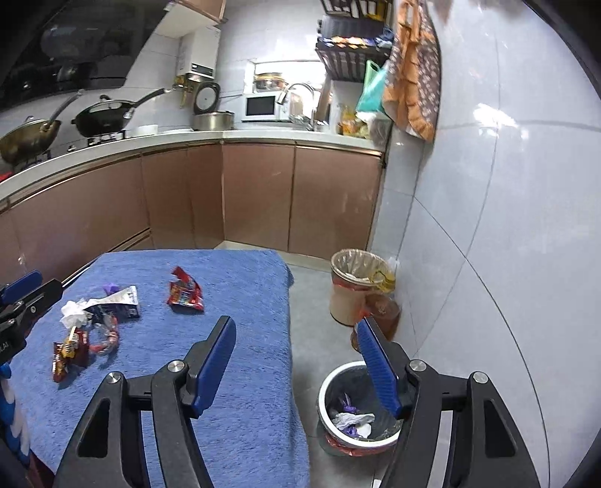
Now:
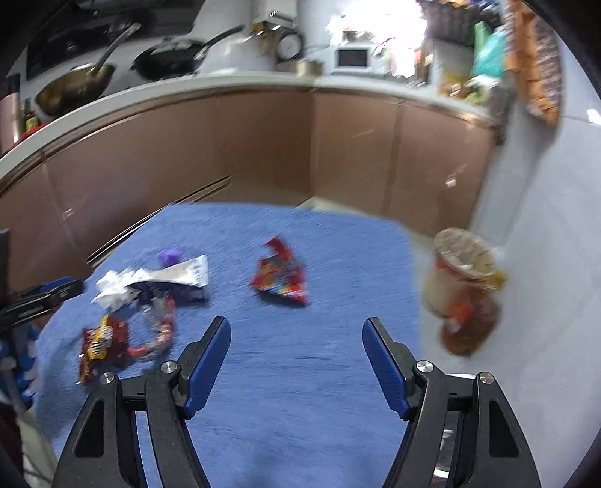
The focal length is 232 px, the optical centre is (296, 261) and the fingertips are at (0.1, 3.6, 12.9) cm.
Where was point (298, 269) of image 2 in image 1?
[195, 288]
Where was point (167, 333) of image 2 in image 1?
[115, 337]
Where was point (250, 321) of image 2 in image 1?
[168, 327]
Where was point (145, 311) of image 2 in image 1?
[97, 326]
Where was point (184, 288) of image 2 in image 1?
[124, 308]
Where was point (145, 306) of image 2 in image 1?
[97, 323]
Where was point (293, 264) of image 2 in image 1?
[191, 285]
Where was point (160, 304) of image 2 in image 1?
[108, 318]
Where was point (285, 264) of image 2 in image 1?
[186, 285]
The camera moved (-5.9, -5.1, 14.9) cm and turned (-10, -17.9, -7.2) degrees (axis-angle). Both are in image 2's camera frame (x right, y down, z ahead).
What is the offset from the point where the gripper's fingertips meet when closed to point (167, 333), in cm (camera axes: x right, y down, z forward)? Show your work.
Match in image 1: (115, 337)
Lens distortion: too large to triangulate
Depth by eye ≈ 24.0 cm
Right of the camera ≈ -15.7 cm
Down from the camera ≈ 8.6 cm
From the fingertips = (right, down, depth) - fingertips = (-15.7, 8.6, 24.0) - (0.1, 3.6, 12.9) = (-15.8, 5.0, 11.1) cm
Between the fingers? no
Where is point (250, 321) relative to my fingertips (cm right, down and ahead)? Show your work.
Match in image 1: (168, 327)
Lens distortion: too large to triangulate
Depth by eye ≈ 28.1 cm
Right of the camera ≈ -5.8 cm
Down from the camera ≈ 7.5 cm
From the fingertips = (right, down, depth) - fingertips = (-5.8, 7.5, 28.1) - (0.1, 3.6, 12.9) = (-5.9, 3.9, 15.2) cm
Between the fingers? no
